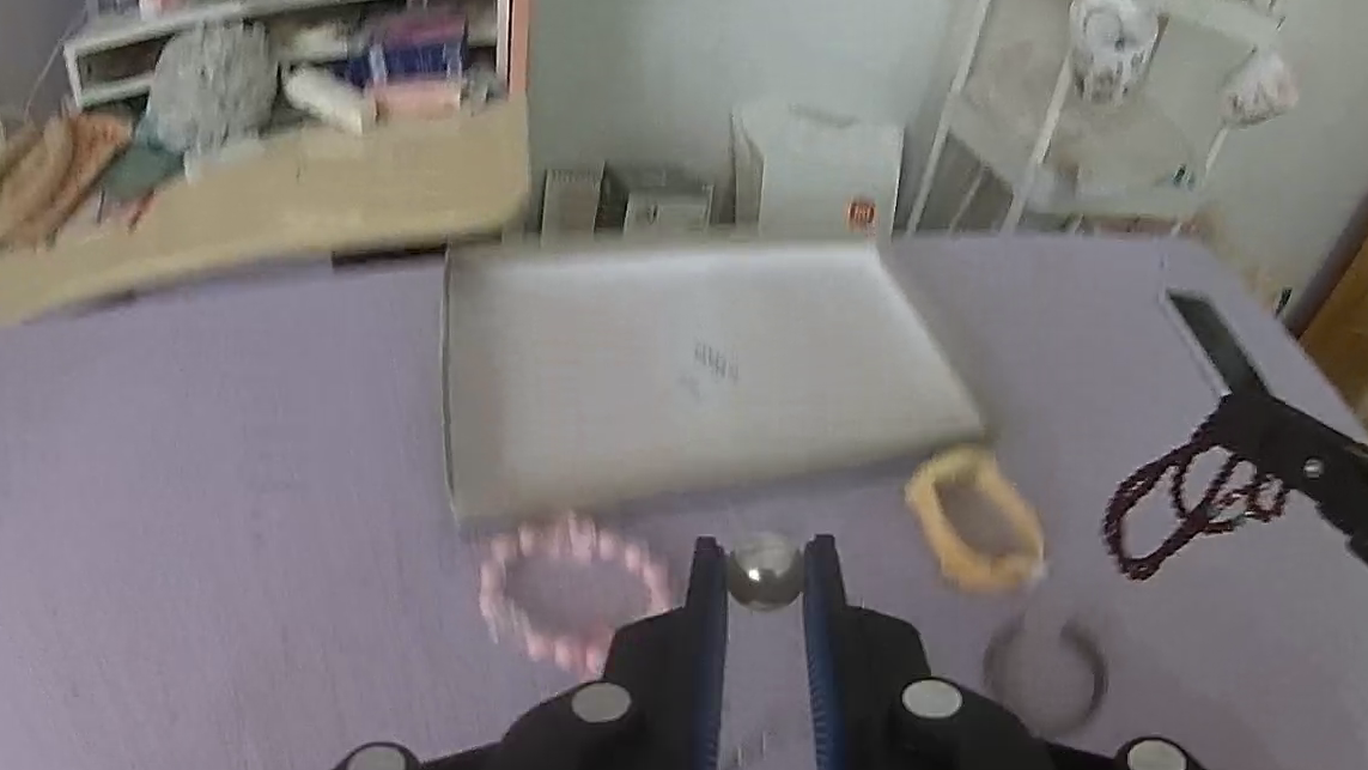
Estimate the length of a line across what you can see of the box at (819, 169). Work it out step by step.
Real size: about 23.9 cm
Opposite edges: (735, 166), (899, 173)
Size in pixels = sqrt((899 - 735)^2 + (173 - 166)^2) = 164 px
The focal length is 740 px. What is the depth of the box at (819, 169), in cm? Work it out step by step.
Depth = focal length * real size / size in pixels = 740 * 23.9 / 164 = 107.8 cm
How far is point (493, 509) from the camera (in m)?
0.314
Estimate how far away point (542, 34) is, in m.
0.819
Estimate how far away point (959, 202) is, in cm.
108.4
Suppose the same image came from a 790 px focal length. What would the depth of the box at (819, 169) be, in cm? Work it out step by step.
Depth = focal length * real size / size in pixels = 790 * 23.9 / 164 = 115.1 cm
